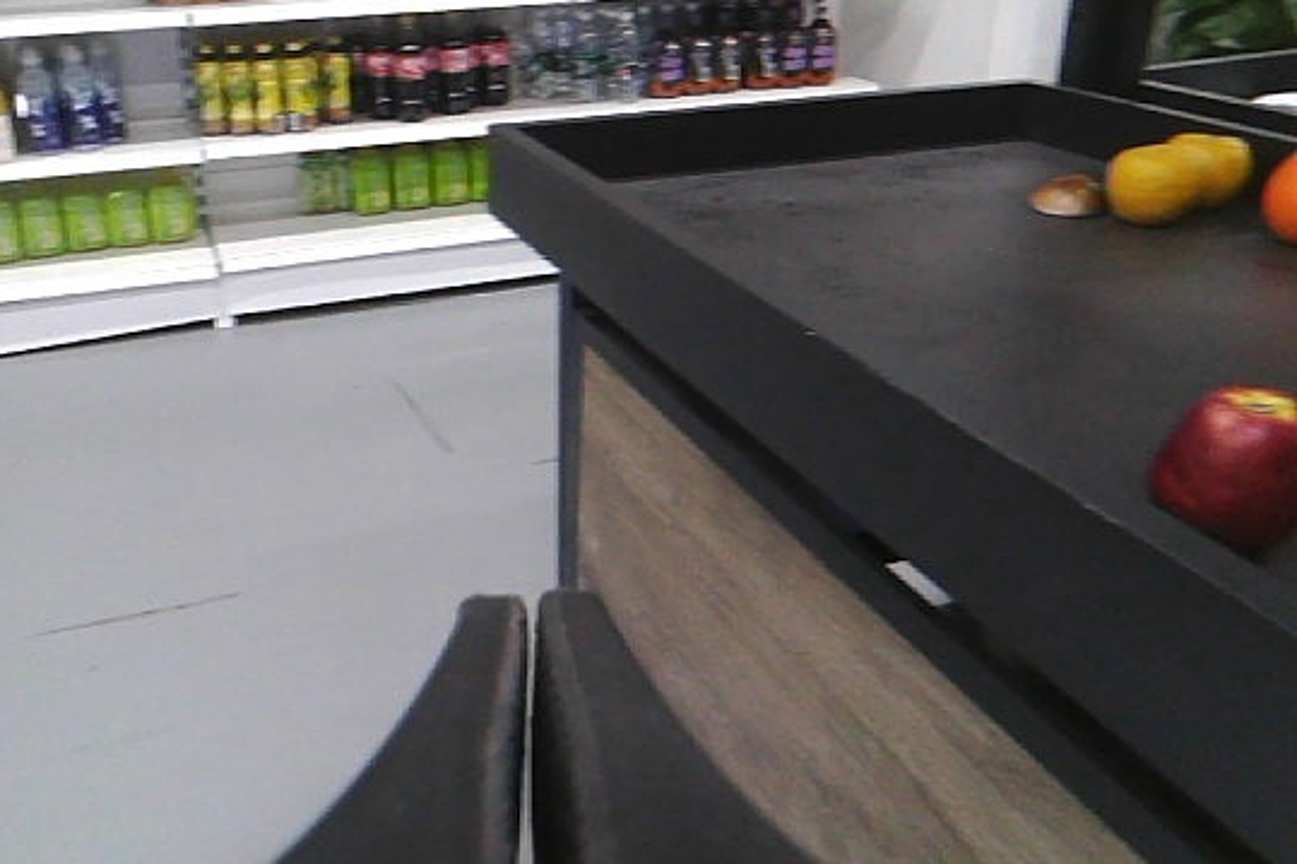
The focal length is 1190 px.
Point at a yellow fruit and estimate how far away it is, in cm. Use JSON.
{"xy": [1149, 181], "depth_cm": 113.3}
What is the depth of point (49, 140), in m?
2.684
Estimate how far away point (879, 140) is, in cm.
143.9
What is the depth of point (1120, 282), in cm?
100.5
